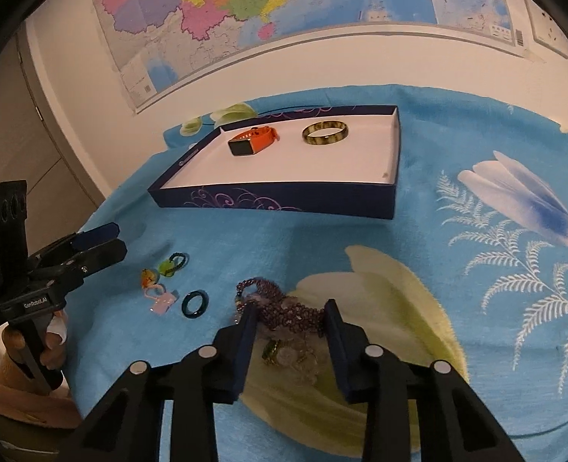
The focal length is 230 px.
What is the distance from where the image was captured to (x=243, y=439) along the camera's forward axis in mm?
83

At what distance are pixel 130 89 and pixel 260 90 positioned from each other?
0.449 meters

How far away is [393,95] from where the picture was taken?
0.285 meters

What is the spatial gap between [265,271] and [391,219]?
0.326 ft

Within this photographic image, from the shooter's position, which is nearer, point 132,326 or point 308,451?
point 308,451

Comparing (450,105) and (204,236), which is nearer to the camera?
(204,236)

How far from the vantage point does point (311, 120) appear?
308 mm

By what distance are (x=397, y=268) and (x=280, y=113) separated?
28.8 cm

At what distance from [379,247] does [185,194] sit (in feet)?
0.673

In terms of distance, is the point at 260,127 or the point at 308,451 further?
the point at 260,127

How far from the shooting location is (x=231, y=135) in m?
0.377

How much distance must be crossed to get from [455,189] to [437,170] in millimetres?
32

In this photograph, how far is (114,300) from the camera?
0.190 metres

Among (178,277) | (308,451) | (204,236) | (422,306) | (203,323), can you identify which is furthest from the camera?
(204,236)

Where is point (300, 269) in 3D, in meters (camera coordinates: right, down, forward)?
(0.011, 0.026, 0.153)

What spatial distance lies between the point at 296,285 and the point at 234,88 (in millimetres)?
434

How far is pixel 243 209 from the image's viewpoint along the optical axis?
22.2cm

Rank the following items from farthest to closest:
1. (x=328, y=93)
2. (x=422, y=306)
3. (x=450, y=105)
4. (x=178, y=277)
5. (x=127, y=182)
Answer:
(x=127, y=182) > (x=328, y=93) > (x=450, y=105) > (x=178, y=277) > (x=422, y=306)

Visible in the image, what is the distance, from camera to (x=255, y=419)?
0.091 meters

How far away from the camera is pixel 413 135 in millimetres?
239

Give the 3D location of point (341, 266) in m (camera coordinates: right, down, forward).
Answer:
(0.037, 0.022, 0.145)

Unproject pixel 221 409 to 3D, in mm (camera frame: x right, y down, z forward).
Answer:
(-36, 98, 98)

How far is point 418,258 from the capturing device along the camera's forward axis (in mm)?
131
